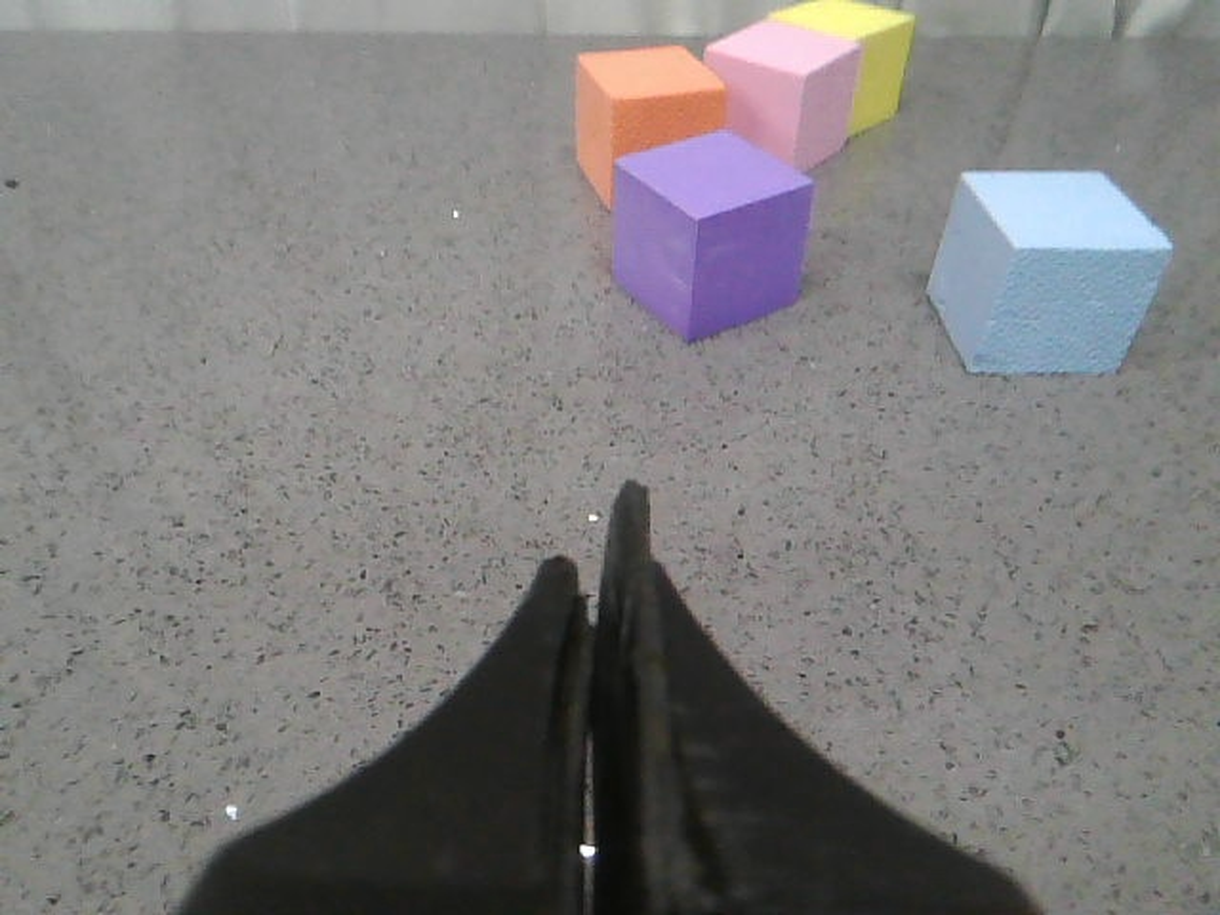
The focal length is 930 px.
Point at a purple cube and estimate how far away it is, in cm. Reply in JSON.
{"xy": [713, 235], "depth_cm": 36.0}
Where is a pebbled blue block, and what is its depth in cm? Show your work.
Pixel: (1049, 273)
Edges: (933, 272), (1165, 272)
Size in pixels = 1165 − 933 = 232 px
Real size ≈ 8.8 cm
Distance from the camera = focal length × real size ÷ size in pixels = 930 × 8.8 ÷ 232 = 35.3 cm
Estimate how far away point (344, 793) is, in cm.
6.6
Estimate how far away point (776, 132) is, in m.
0.490
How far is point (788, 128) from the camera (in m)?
0.486
